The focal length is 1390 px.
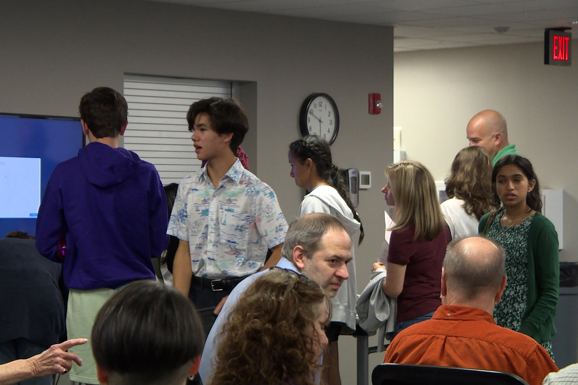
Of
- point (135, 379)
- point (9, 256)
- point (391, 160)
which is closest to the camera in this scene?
point (135, 379)

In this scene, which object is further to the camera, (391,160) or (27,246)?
(391,160)

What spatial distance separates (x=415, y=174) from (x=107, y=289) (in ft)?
6.93

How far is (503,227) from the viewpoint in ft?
22.7

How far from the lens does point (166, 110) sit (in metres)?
11.5

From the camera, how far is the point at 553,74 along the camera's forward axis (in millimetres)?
15354

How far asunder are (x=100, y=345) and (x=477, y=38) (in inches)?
501

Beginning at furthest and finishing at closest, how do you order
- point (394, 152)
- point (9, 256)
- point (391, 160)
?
1. point (394, 152)
2. point (391, 160)
3. point (9, 256)

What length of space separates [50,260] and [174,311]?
335cm

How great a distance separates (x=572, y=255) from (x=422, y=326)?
35.5 feet

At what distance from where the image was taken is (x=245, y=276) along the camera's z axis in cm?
603

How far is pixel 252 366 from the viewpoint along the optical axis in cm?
303

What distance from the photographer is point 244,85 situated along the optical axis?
1207 centimetres

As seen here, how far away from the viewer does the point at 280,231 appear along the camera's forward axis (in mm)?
6079

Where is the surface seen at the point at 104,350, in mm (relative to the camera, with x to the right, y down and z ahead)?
(-345, 295, 2593)

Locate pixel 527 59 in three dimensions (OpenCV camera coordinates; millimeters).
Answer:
(2684, -1495, 15667)

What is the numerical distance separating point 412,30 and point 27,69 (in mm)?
5114

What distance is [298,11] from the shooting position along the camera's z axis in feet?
38.4

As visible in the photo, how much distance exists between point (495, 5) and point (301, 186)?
3.46 m

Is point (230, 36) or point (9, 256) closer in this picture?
point (9, 256)

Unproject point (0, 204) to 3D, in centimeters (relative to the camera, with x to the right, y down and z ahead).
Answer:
(-186, 7, 899)

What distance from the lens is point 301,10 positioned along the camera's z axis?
1163cm

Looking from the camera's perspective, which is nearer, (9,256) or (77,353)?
(77,353)
